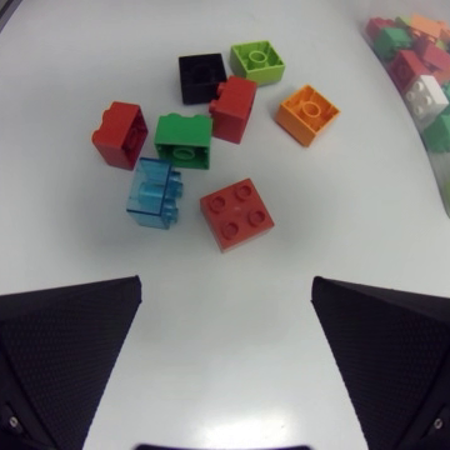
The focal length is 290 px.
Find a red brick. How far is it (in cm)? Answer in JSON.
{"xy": [239, 215], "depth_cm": 15.6}
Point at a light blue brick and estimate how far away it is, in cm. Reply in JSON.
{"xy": [155, 194], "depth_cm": 14.4}
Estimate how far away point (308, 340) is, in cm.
15.7
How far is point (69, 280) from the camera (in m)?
0.155
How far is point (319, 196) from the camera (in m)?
0.184
